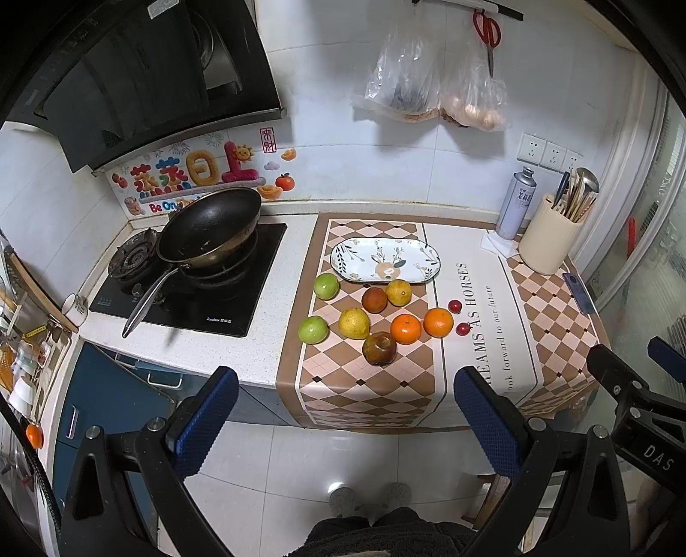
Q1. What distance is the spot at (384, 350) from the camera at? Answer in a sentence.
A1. The picture puts the spot at (384, 350) at a depth of 46.2 cm.

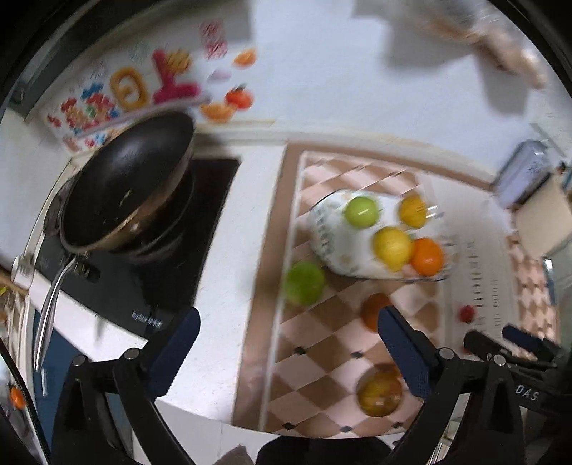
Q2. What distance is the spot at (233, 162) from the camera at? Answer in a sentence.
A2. The picture puts the spot at (233, 162) at a depth of 44.4 cm.

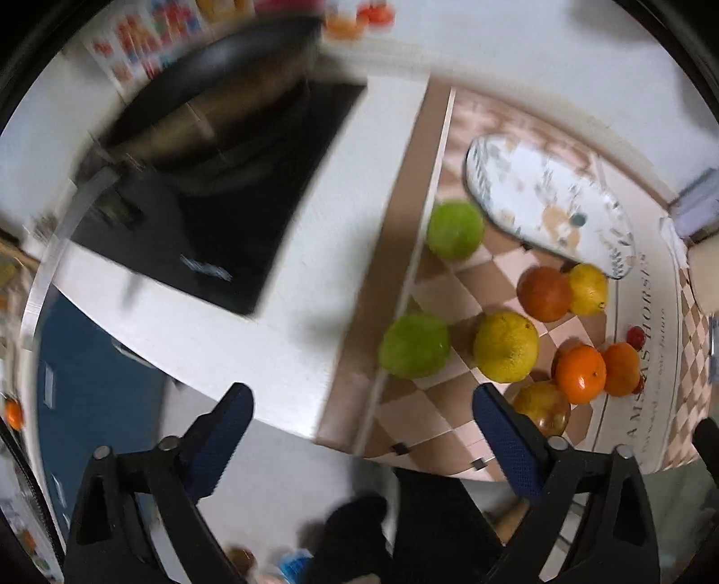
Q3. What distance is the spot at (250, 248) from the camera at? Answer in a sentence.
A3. The picture puts the spot at (250, 248) at a depth of 27.1 cm.

